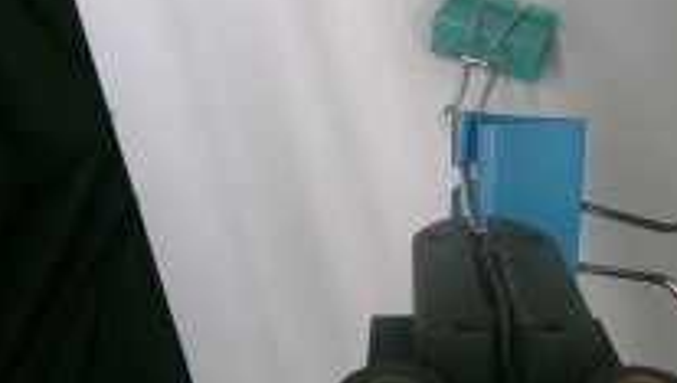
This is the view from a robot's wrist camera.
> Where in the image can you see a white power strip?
can't see any white power strip
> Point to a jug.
not visible
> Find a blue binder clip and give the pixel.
column 531, row 175
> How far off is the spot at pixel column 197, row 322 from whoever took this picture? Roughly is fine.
roughly 11 inches
